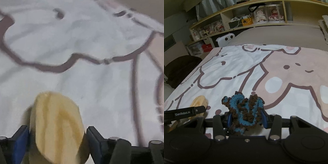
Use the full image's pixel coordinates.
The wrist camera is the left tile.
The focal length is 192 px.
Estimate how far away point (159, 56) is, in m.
0.342
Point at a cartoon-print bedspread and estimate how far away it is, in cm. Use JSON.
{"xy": [33, 42], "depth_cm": 26.9}
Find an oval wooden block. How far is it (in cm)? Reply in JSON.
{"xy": [58, 134], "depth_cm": 14.0}
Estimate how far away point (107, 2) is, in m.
0.431
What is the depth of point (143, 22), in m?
0.420
